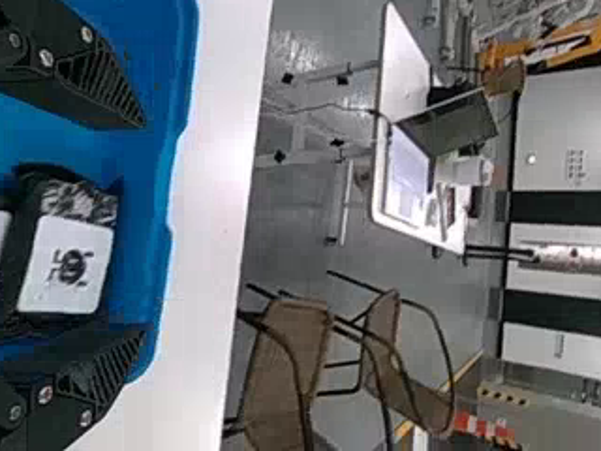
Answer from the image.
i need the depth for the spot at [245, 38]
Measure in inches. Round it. 20 inches
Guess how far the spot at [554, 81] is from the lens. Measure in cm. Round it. 881 centimetres
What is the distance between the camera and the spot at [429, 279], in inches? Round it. 167 inches
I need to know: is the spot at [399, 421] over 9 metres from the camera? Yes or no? no
